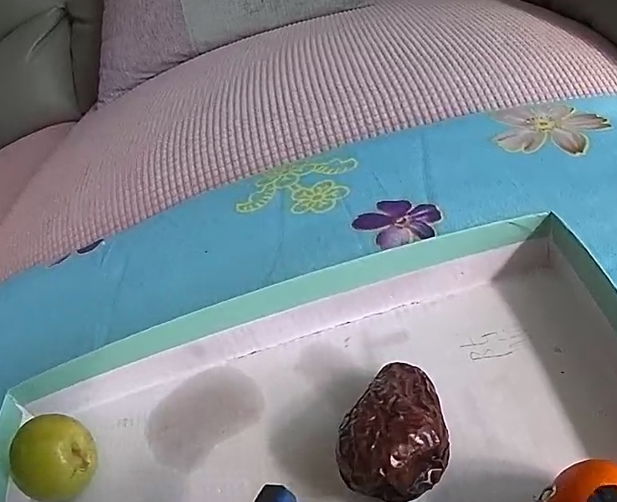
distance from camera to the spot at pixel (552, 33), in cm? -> About 45.4 centimetres from the camera.
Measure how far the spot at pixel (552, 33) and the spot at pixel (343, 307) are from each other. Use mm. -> Somewhere around 404 millimetres.
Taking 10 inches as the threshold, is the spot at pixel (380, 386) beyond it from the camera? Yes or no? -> No.
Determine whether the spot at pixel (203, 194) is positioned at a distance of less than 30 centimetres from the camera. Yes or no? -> No.
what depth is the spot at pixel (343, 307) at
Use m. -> It's about 0.231 metres away.
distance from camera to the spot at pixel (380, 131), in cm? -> About 40.1 centimetres.
